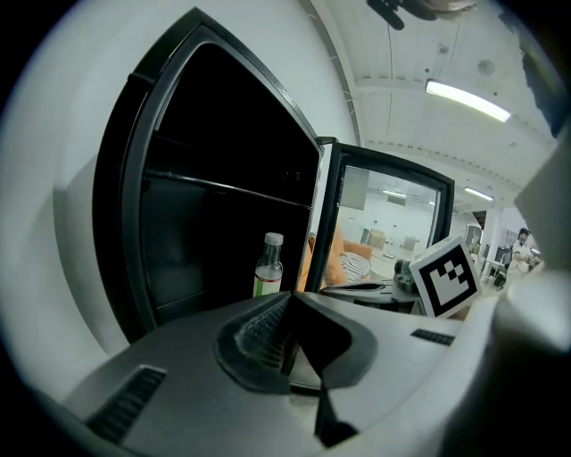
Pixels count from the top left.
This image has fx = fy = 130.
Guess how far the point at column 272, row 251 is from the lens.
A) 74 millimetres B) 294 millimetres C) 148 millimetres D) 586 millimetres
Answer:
B
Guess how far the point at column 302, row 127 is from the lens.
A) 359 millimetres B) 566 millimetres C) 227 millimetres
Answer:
C
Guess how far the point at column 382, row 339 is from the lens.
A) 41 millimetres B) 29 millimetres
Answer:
A
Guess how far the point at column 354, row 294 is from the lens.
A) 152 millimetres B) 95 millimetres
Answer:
A
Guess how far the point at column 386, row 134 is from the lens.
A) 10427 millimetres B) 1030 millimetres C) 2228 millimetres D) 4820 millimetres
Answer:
C
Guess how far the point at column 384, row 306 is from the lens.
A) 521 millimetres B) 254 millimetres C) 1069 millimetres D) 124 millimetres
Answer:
D
